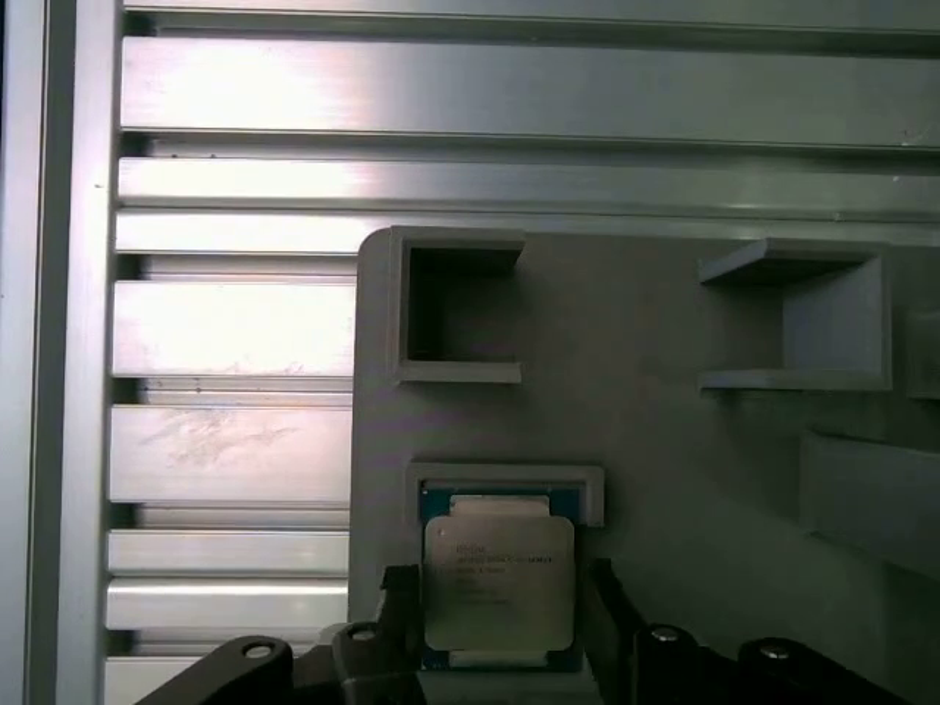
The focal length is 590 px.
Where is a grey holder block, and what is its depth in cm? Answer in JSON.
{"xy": [833, 287], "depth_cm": 15.9}
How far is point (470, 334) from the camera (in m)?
0.181
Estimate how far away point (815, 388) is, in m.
0.144
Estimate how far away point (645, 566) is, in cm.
18.0
